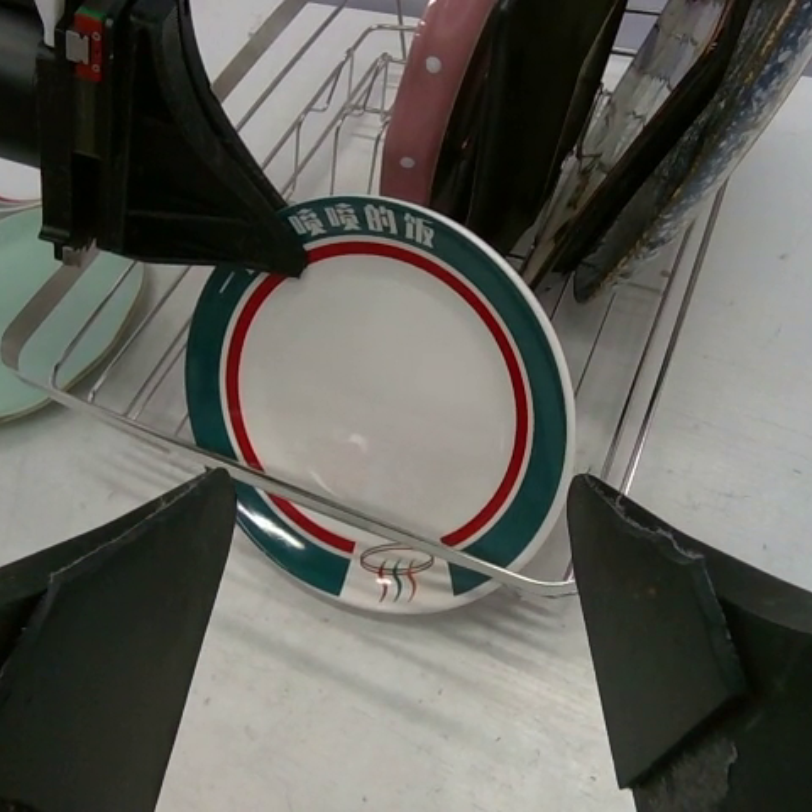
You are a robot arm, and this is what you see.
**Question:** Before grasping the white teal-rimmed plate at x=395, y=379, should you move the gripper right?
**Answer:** No

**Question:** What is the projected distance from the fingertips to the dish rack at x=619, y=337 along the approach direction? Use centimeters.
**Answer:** About 21.5 cm

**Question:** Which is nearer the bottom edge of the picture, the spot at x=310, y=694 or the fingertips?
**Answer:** The spot at x=310, y=694

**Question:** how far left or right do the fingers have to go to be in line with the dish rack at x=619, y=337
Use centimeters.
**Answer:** Right 12.4 cm

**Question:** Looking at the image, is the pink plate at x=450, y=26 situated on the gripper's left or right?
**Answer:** Right

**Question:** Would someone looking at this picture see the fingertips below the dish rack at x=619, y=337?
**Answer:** Yes

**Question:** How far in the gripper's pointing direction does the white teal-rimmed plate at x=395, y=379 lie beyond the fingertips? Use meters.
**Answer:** About 0.136 m

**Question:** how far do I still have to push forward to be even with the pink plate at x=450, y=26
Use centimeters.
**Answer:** About 24.3 cm

